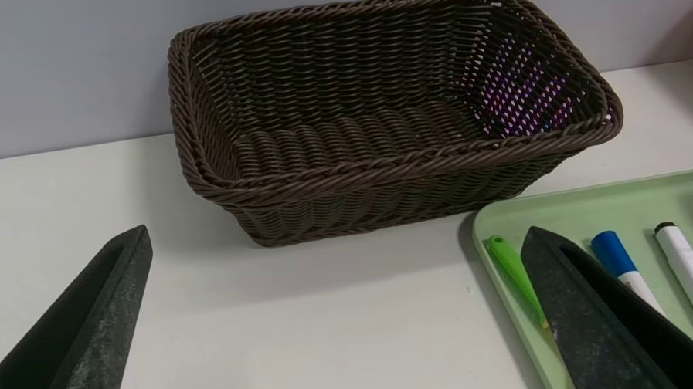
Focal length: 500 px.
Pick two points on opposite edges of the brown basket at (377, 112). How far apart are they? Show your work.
Actual span ≈ 29.5 cm
Edges: (176, 143), (599, 76)
Span in the image = √((599 − 176)² + (143 − 76)²) = 428 px
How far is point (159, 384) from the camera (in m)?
0.34
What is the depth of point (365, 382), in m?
0.33
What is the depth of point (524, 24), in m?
0.40
